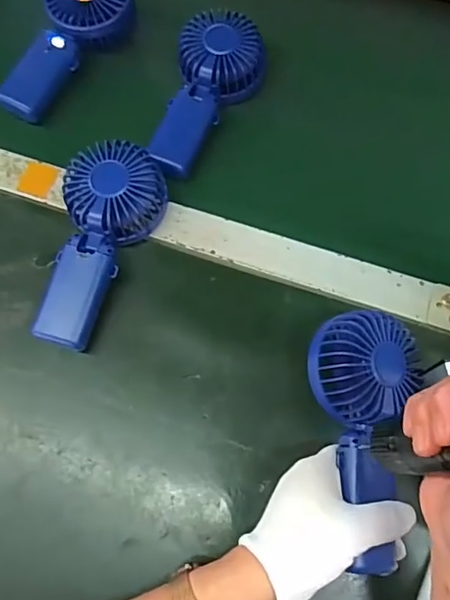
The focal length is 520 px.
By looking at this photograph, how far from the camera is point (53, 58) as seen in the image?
0.516 metres

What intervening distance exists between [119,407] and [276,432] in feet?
0.422

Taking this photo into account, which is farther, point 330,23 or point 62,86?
point 330,23

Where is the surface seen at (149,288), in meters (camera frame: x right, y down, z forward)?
(-0.066, -0.010, 0.459)

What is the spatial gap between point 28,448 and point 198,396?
0.138 m

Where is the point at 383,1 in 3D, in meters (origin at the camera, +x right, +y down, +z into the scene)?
(0.183, -0.344, 0.595)

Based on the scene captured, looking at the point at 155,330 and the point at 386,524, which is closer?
the point at 386,524

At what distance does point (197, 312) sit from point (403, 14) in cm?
43.2

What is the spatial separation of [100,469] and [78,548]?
0.057 metres

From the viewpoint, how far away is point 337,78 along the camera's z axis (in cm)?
63.0

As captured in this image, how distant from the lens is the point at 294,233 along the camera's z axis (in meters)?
0.652

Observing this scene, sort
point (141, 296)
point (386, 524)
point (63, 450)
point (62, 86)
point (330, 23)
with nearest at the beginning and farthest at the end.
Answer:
1. point (386, 524)
2. point (63, 450)
3. point (141, 296)
4. point (62, 86)
5. point (330, 23)

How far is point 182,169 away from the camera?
482 millimetres

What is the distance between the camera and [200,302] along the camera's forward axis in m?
0.454

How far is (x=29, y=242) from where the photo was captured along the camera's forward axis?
0.467m

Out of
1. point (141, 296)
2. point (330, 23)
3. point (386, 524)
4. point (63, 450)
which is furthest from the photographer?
point (330, 23)

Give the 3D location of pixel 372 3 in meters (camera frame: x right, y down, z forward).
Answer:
(0.171, -0.342, 0.598)

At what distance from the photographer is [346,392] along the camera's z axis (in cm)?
37.3

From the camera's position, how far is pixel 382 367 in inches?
14.65

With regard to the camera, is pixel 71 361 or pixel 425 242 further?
pixel 425 242

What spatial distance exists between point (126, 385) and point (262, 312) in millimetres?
129

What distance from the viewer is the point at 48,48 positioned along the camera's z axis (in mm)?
514

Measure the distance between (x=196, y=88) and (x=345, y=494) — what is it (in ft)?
1.274
